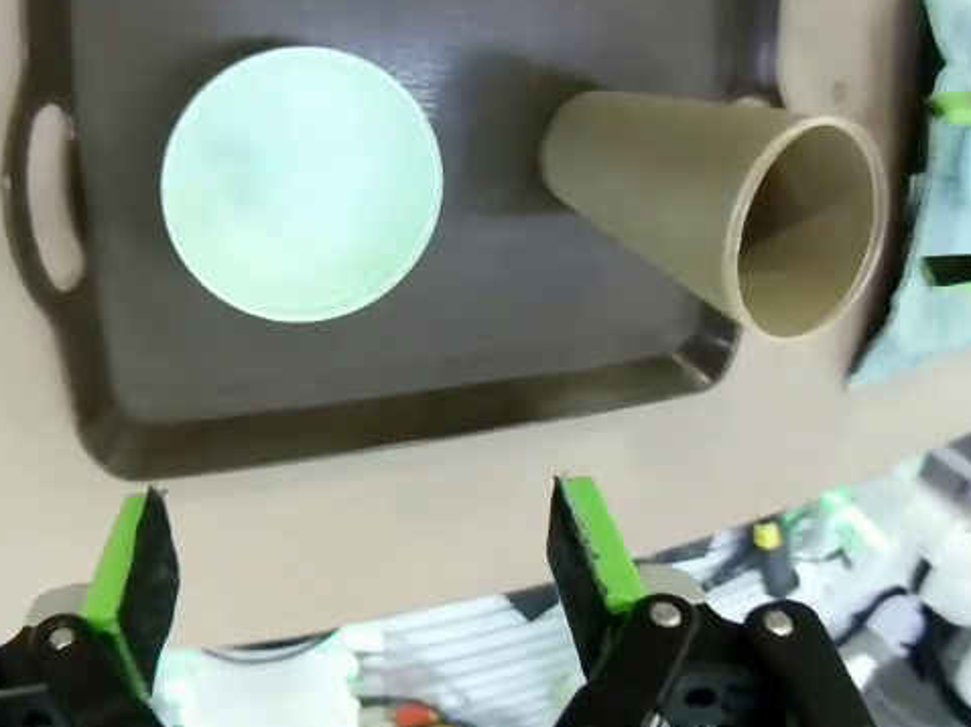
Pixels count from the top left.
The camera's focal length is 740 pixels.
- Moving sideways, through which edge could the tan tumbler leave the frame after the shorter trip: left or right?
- Right
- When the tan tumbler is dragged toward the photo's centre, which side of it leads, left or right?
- Left
